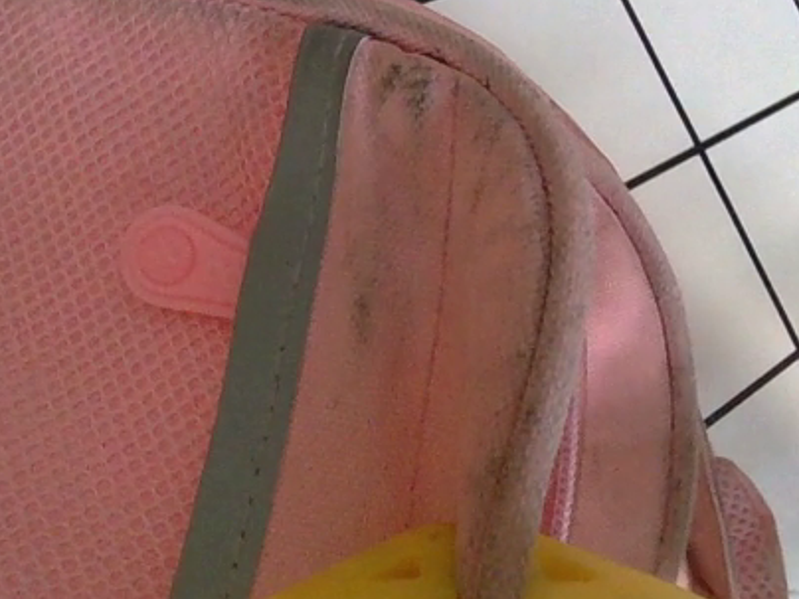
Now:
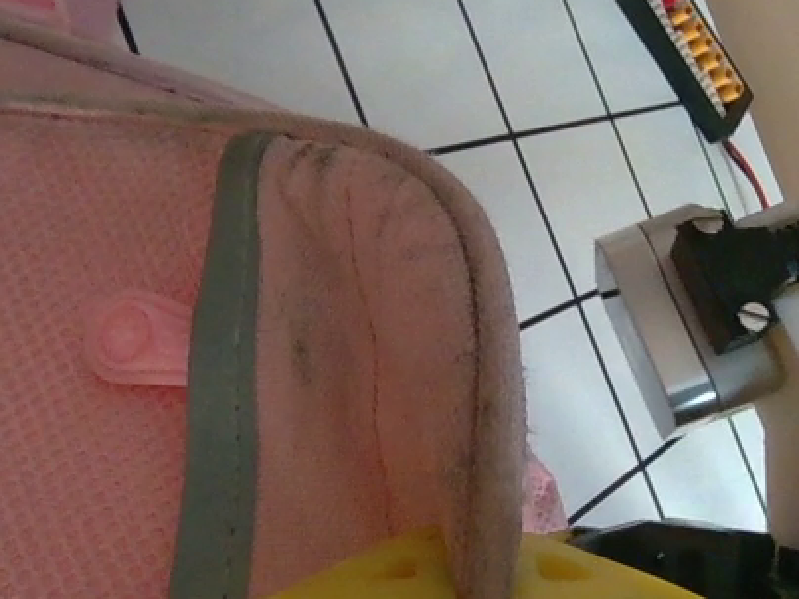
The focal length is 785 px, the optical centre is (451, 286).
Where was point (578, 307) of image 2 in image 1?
[702, 156]
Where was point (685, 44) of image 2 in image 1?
out of view
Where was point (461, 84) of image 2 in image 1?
out of view
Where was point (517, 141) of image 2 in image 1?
out of view
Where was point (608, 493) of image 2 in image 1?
[752, 390]
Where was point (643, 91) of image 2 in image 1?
out of view
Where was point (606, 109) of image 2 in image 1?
out of view
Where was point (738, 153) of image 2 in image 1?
out of view
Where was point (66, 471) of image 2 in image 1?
out of view
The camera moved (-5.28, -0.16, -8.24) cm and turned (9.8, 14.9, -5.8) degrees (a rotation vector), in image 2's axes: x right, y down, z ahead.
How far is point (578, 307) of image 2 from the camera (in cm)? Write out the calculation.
Same point in image 1: (702, 156)
Lens distortion: small
Corrected for the turn = (702, 156) rotated by (-9.8, -14.9, 5.8) degrees = (493, 309)
Disparity in x = 493 - 578 = -85 px
Pixels from centre = 493 - 451 = 42 px
Depth = (focal length * move right - pixels from centre * move ahead) / disparity = (785 * (-5.28) - 42 * (-8.24)) / (-85) = (-4144.8 - (-346.08)) / (-85) = -3798.72 / (-85) = 44.7 cm
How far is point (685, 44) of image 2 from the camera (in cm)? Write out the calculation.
Same point in image 1: out of view, so can't triangulate
Estimated depth: about 56.8 cm
